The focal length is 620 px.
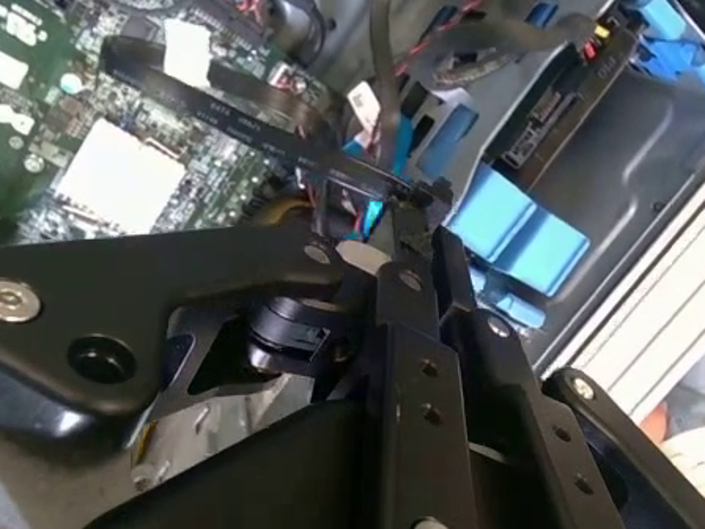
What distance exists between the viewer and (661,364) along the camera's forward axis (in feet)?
1.60

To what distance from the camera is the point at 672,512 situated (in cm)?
9.0

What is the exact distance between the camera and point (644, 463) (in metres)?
0.10

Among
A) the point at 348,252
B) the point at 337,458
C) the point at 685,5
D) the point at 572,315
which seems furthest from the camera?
the point at 572,315

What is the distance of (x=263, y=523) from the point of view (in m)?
0.07

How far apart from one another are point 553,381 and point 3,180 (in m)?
0.28

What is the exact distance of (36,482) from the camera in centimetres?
6.5

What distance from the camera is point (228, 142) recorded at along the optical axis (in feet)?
1.03

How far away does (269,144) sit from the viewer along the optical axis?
0.490 feet

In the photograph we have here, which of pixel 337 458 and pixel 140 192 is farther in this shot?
pixel 140 192

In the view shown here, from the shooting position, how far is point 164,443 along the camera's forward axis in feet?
1.09

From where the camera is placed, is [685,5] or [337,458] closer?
[337,458]

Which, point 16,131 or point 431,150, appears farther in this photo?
point 16,131

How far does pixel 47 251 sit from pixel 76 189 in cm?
23.8

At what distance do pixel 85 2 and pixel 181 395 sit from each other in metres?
0.24

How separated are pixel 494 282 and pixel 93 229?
0.665ft

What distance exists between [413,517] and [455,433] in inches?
0.71

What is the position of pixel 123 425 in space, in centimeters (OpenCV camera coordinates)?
(-2.5, 1.7, 6.8)

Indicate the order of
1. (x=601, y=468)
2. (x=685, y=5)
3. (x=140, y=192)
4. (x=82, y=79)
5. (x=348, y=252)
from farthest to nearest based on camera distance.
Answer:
1. (x=140, y=192)
2. (x=82, y=79)
3. (x=685, y=5)
4. (x=348, y=252)
5. (x=601, y=468)

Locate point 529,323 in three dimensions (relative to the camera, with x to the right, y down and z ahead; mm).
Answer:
(65, 22, 224)

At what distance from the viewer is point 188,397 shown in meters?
0.10

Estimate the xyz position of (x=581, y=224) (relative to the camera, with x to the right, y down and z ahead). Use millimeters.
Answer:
(95, -17, 252)

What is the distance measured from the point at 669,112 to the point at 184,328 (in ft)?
0.74
